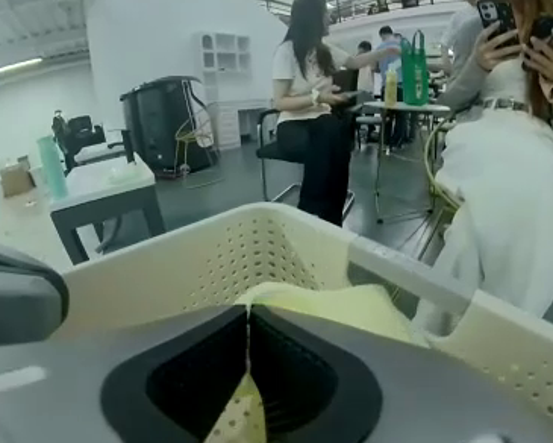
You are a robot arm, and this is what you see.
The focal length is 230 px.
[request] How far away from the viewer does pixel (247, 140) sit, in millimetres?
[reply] 3980
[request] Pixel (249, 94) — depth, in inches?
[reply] 143.6
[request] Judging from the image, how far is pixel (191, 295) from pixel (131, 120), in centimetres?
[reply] 292.6
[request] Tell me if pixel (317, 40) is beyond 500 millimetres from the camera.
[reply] yes
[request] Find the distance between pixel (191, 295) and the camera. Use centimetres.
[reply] 17.6
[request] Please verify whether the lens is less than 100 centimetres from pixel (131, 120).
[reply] no
